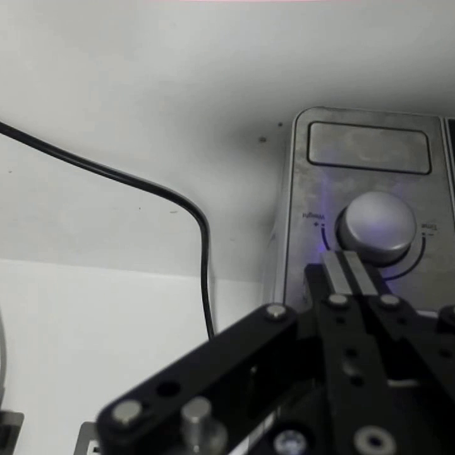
Q: Reading the photo row by row from the top, which of the round knob or the rectangular button at (376, 149) would you reach first?
a) the rectangular button
b) the round knob
A: a
Q: If this image loads line by line from the top down, which of the round knob or the rectangular button at (376, 149) appears on screen first?
a) the round knob
b) the rectangular button
A: b
Q: Suppose the rectangular button at (376, 149) gets nudged to the left in the picture; would it end up more centred?
a) no
b) yes
A: b
